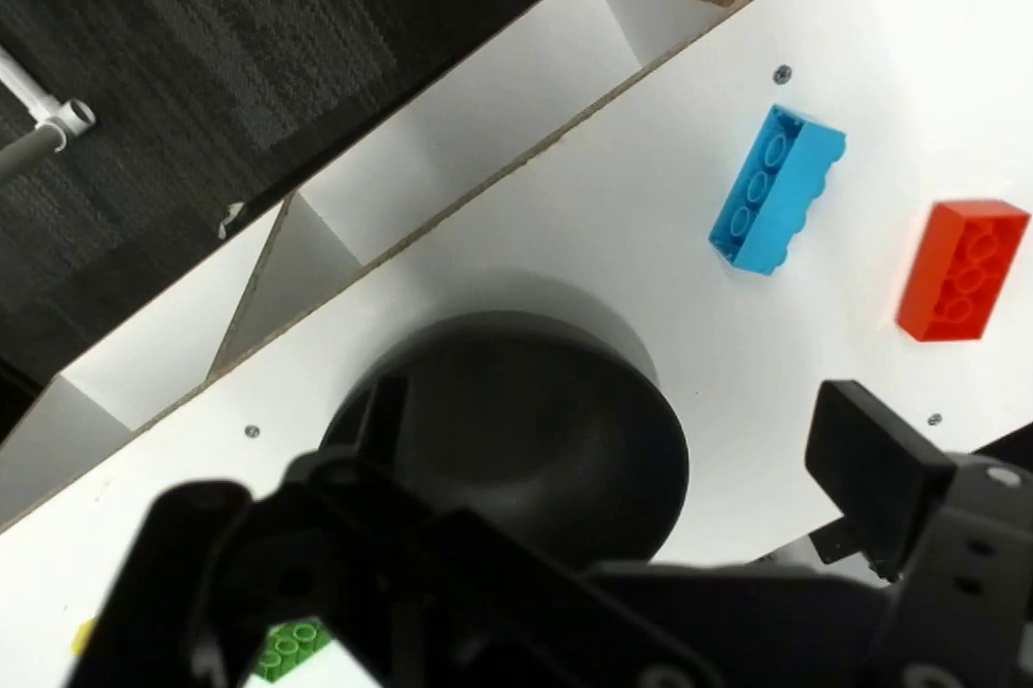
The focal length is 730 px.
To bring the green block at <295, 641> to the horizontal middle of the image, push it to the right.
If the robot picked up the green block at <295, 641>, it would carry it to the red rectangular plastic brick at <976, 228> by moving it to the right in the frame.
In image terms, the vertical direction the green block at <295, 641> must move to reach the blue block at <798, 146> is up.
